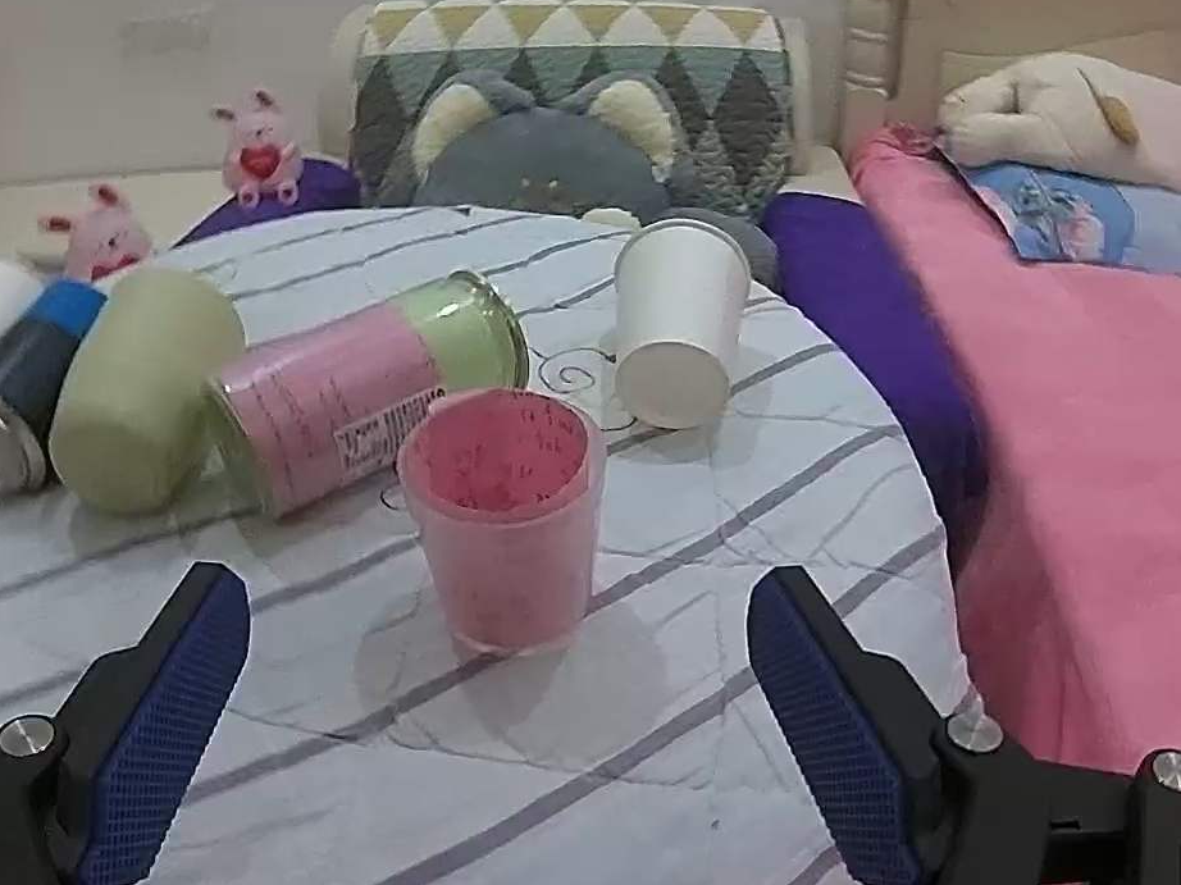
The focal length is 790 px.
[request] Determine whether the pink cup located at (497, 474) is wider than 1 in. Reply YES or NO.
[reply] YES
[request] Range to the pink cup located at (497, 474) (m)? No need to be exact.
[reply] Roughly 0.28 m from the viewpoint.
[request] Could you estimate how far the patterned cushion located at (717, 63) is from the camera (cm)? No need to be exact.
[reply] About 104 cm.
